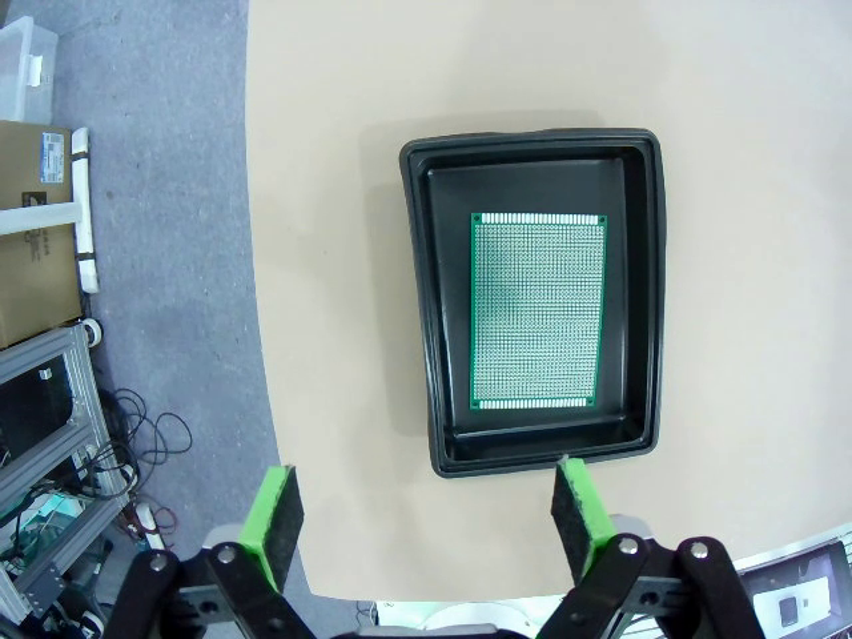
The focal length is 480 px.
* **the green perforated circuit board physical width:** 79 mm
